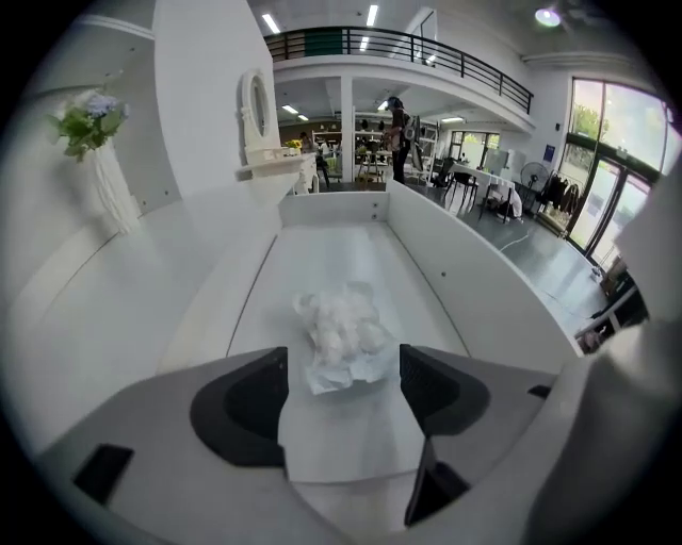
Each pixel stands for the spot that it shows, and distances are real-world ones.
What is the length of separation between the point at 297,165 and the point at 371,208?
0.836 meters

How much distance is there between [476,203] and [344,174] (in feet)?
9.981

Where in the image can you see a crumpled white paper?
(344, 332)

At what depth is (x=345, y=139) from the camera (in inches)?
114.24

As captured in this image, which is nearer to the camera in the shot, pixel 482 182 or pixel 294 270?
pixel 294 270

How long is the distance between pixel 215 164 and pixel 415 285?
1.143 m

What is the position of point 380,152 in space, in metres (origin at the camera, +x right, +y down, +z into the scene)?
(0.846, -2.732, 3.160)

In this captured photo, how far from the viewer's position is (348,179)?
11.790 ft

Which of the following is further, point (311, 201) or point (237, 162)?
point (237, 162)

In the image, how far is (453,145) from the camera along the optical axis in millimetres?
4389

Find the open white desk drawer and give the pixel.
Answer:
(469, 286)

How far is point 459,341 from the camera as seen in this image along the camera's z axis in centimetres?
17.7

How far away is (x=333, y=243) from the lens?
351 mm

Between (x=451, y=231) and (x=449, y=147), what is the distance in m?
7.448

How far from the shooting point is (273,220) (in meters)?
0.351

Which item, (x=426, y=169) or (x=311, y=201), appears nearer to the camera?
(x=311, y=201)

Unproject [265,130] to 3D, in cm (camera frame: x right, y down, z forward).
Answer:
(-74.8, -134.7, 114.7)

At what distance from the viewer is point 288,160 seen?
0.904 meters

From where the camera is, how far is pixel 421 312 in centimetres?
21.6
